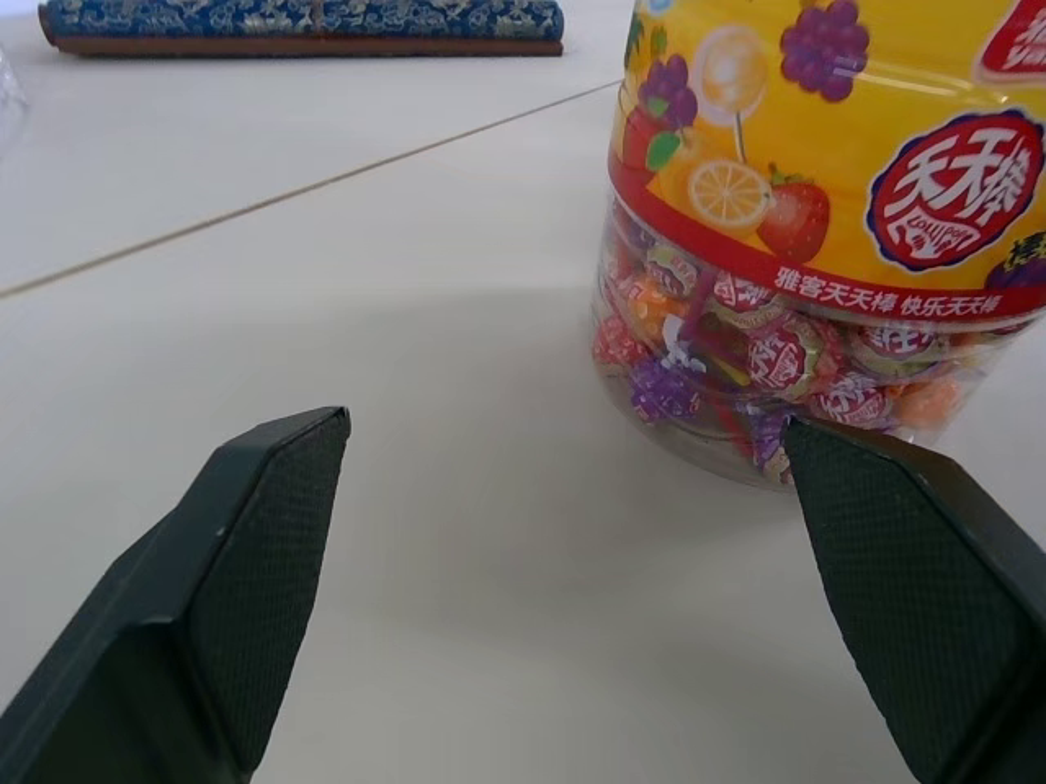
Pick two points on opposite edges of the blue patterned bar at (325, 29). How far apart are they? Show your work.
Actual size: about 27.9 cm
Edge pixels: (43, 29), (563, 29)
Size in the image = 563 - 43 = 520 px
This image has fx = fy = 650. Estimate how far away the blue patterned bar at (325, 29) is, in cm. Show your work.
Distance = focal length * actual size / size in the image = 650 * 27.9 / 520 = 34.9 cm
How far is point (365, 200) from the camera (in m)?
0.252
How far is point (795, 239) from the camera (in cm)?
12.1
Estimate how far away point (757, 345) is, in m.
0.144
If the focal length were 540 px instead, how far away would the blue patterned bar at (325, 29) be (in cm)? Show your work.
Distance = focal length * actual size / size in the image = 540 * 27.9 / 520 = 29.0 cm
